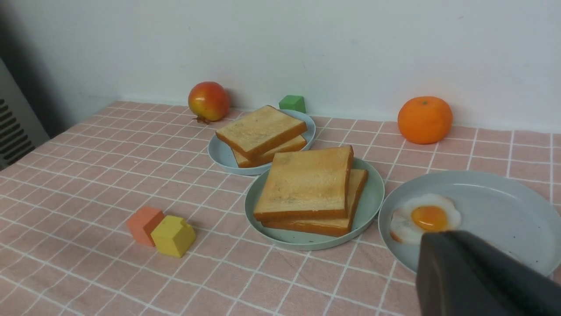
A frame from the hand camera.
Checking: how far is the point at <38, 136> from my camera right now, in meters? 1.021 meters
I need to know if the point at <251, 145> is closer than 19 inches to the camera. no
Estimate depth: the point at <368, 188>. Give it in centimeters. 53.3 centimeters
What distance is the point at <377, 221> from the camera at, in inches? 19.1 inches
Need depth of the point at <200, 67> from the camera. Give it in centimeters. 79.6 centimeters
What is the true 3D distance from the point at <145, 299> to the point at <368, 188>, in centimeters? 30.6 centimeters
